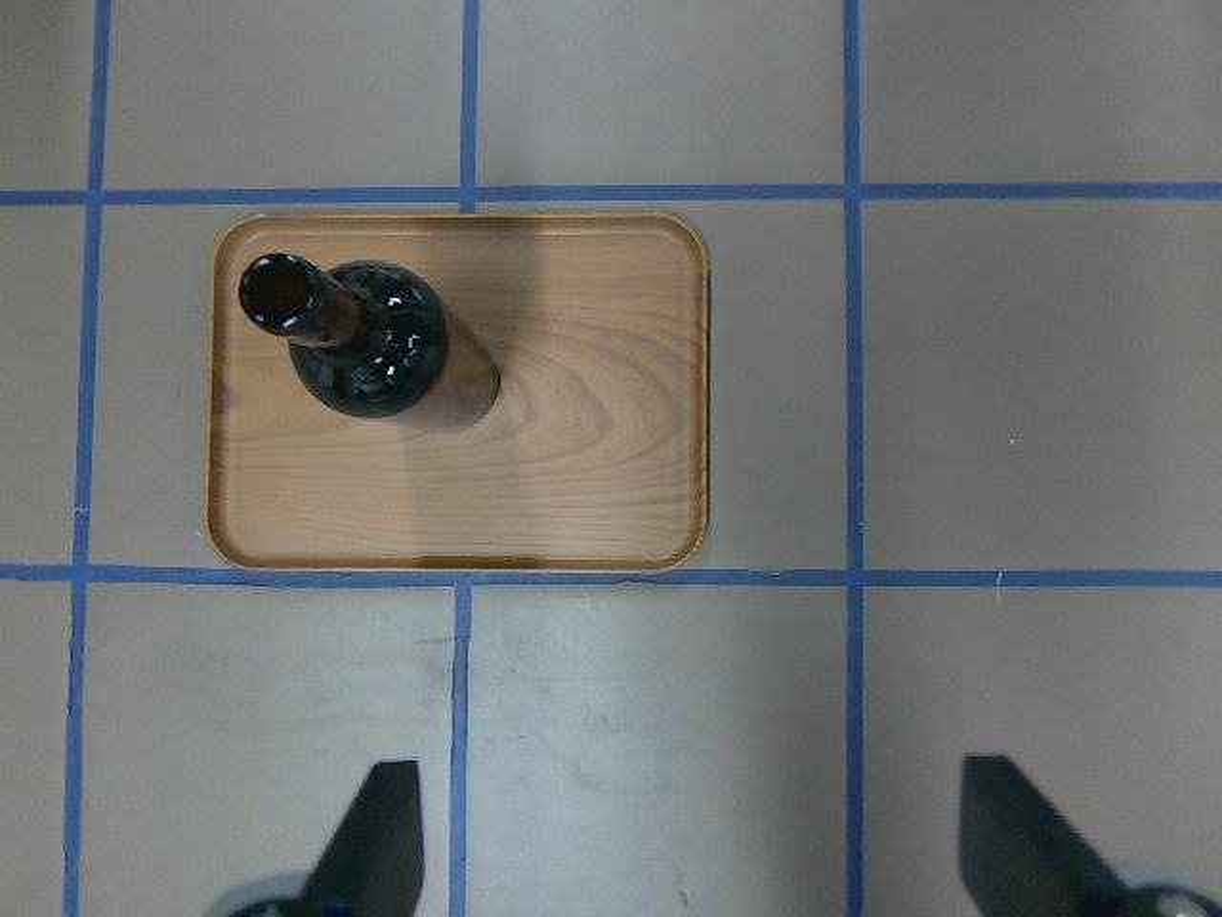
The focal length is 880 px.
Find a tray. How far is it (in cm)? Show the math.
Position in the image: (583, 469)
Edge pixels: (212, 392), (707, 392)
Span in the image = 707 - 212 = 495 px
True span ≈ 31.1 cm
Depth = focal length × true span / span in the image = 880 × 31.1 / 495 = 55.3 cm
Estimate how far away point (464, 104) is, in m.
0.562
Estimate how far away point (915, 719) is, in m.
0.537
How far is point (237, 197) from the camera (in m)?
0.564
